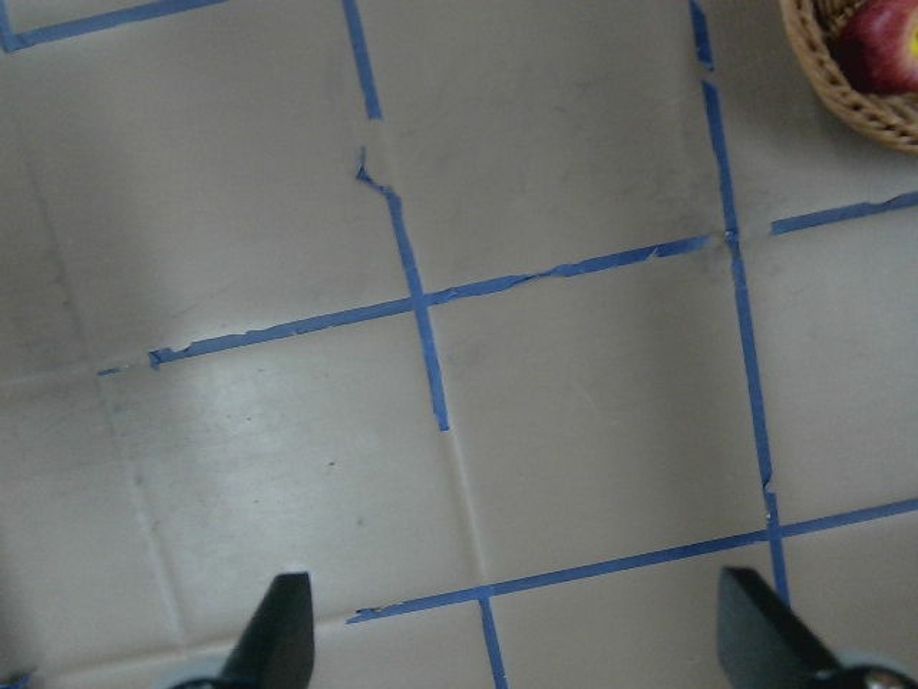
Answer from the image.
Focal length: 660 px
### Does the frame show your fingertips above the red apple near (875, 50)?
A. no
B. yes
A

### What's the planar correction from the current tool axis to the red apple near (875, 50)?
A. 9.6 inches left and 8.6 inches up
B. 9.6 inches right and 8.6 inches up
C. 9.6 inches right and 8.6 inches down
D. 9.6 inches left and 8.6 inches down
B

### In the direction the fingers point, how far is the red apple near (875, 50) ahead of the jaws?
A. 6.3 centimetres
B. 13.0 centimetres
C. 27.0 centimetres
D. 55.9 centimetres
C

